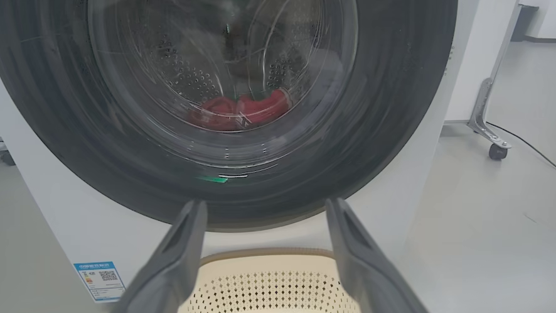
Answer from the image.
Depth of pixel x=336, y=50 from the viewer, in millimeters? 394
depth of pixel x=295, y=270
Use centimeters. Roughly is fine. 51
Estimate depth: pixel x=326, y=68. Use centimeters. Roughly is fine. 40
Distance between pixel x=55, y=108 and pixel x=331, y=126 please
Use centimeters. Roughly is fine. 34
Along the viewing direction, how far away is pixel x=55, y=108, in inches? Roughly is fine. 14
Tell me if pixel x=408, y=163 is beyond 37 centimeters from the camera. yep
